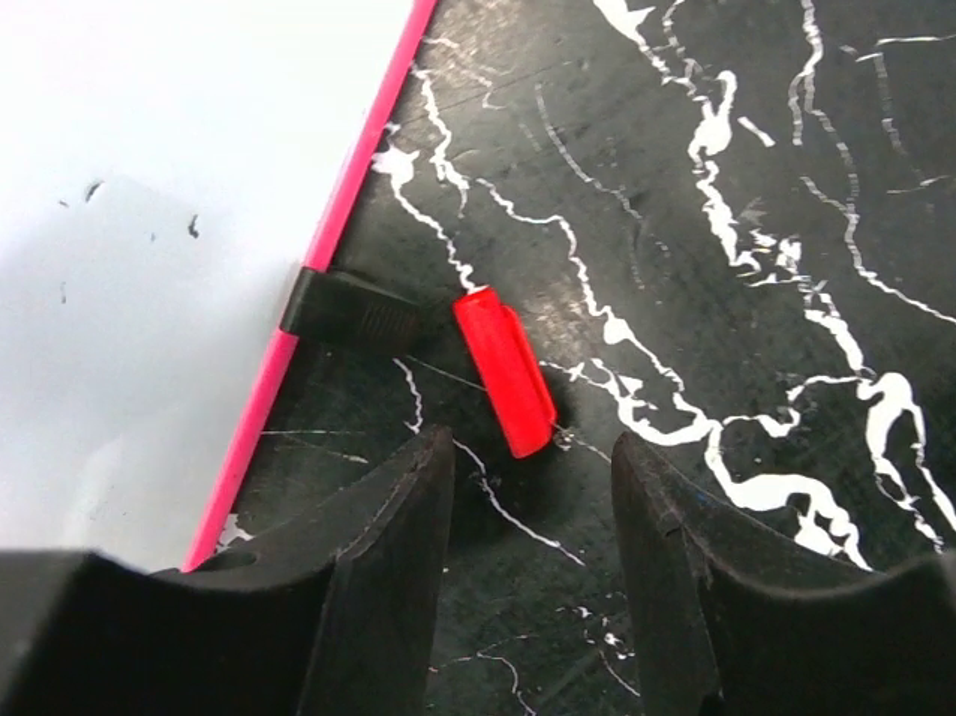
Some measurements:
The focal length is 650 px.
(1) From the camera's view, does putting your hand on the left side of the black clip and pushing move the black clip toward the red marker cap at pixel x=505, y=372?
Solution: Yes.
(2) If a person looks straight into the lens, is the red marker cap at pixel x=505, y=372 on their left side relative to the black clip?
Solution: Yes.
